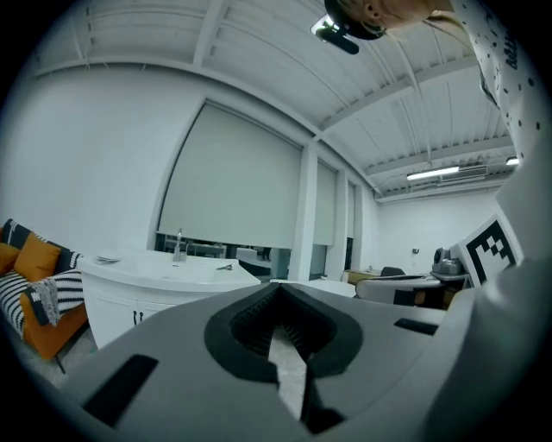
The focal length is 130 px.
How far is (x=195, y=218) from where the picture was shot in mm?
1078

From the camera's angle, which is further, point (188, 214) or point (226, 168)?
point (226, 168)

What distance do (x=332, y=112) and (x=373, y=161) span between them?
1598 mm

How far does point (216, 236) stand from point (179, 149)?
934 mm

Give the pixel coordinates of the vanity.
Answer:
[163,276]

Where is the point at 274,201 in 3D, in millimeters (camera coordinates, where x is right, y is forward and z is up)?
(-37, 1582, 222)

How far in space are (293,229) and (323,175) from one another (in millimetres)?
1207

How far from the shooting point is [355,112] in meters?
1.25

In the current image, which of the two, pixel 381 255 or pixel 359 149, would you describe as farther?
pixel 381 255

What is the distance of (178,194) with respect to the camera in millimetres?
996

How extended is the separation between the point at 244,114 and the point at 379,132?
7.014ft

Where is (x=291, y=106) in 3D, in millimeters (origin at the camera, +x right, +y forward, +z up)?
(186, 1475, 1578)

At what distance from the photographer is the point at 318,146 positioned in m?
1.91

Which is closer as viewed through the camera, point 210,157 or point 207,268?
point 207,268

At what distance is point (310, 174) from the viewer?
1.78m

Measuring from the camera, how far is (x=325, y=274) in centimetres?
225.8

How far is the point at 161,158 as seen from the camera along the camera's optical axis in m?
0.78

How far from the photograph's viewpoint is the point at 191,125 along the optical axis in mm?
1032
